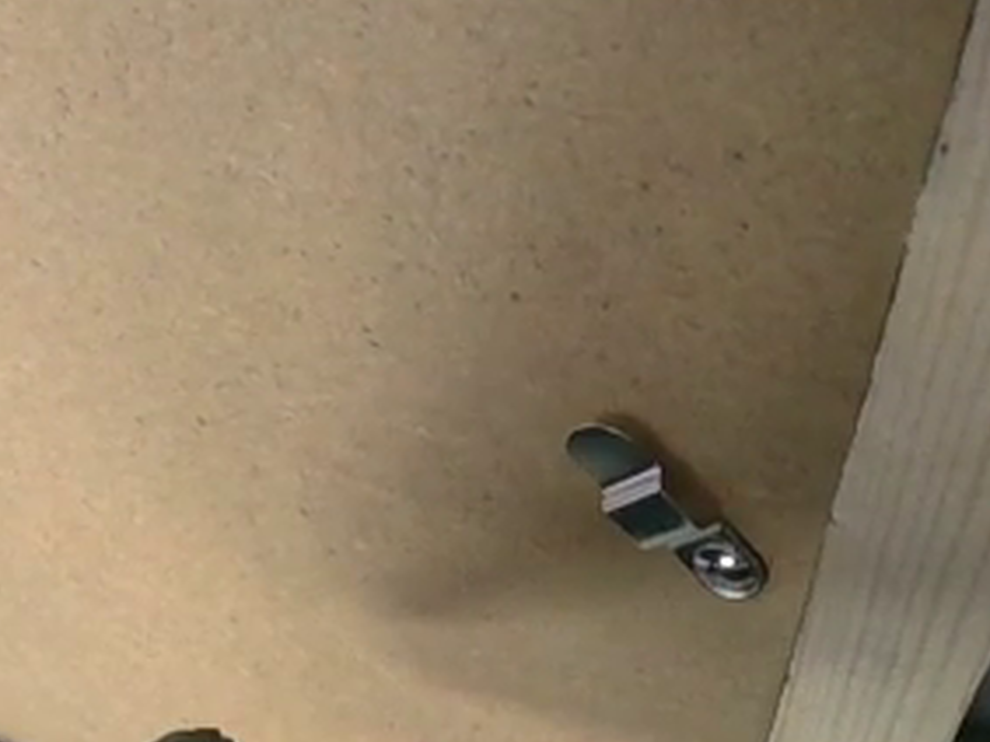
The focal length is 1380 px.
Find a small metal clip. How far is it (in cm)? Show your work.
Location: (655, 512)
Opposite edges: (575, 431), (750, 598)
Size in pixels = √((750 - 575)² + (598 - 431)²) = 242 px
True size ≈ 2.4 cm
Distance from the camera = focal length · true size / size in pixels = 1380 · 2.4 / 242 = 13.7 cm
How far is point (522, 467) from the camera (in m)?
0.139
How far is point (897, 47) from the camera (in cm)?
9.1
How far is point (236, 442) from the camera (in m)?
0.159
